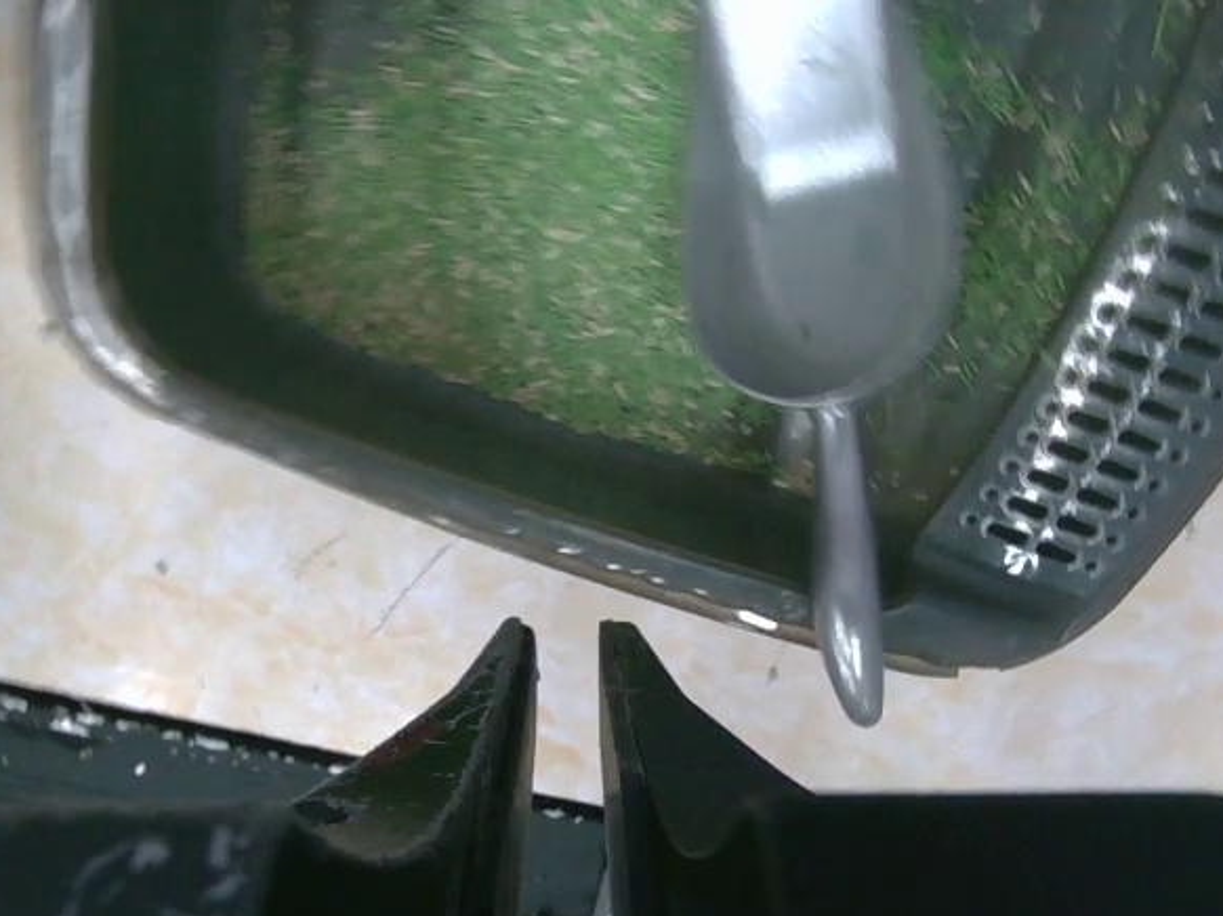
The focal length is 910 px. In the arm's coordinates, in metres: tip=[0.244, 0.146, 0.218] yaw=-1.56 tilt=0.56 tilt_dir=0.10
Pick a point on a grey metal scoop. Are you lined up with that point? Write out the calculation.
Grey metal scoop: pixel (822, 230)
Where the gripper would land: (612, 399)
Error right in the image ≈ 0.068 m
Error up in the image ≈ 0.061 m
Image right, in the arm's axes = (cos(yaw), sin(yaw)) = (cos(-1.56), sin(-1.56)) = (0.011, -1.000)
Image up, in the arm's axes = (-sin(yaw), cos(yaw)) = (1.000, 0.011)
Move = error right × image right + error up × image up = 0.068 × (0.011, -1.000) + 0.061 × (1.000, 0.011) = (0.062, -0.067) m
New position = tip + move = (0.244, 0.146) + (0.062, -0.067) = (0.306, 0.079) m
Length of the move = √(0.062² + (-0.067)²) = 0.091 m
Lined up (within 0.02 m)? 0.091 ≥ 0.02, so no
